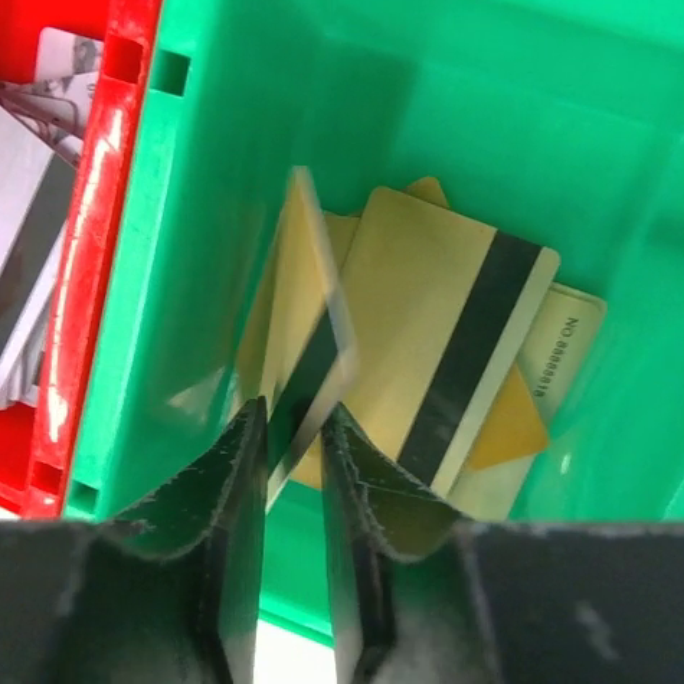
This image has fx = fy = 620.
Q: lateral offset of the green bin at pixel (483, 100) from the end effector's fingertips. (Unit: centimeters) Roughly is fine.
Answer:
Right by 5 cm
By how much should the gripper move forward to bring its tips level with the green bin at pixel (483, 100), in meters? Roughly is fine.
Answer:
0.07 m
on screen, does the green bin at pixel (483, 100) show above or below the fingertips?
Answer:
Above
